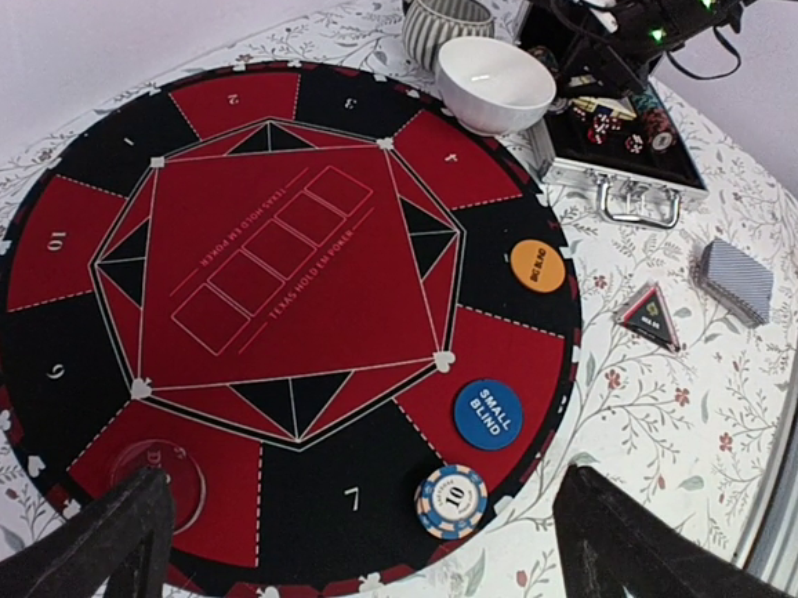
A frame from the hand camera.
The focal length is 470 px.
Along the gripper's pointing direction, the blue disc seen at (488, 412) lies ahead of the fingertips by 159 mm.
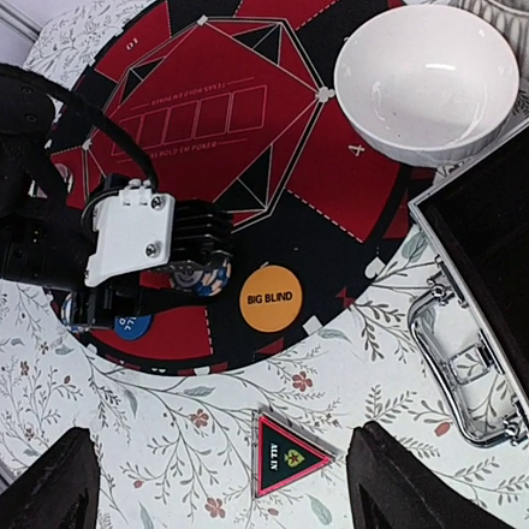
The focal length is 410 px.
Along the gripper's pointing direction, the orange disc lies ahead of the fingertips by 185 mm.
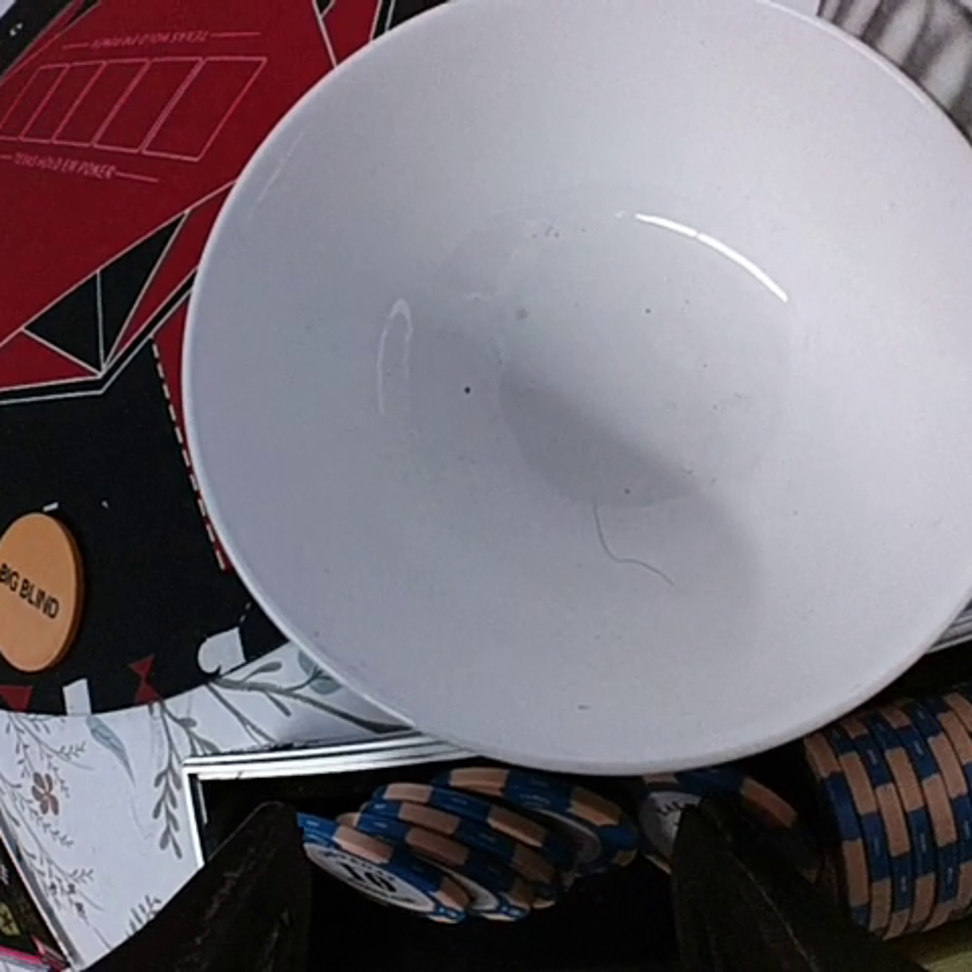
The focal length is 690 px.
Along the gripper's pointing direction, the orange disc marked BIG BLIND lies ahead of the fingertips by 87 mm.
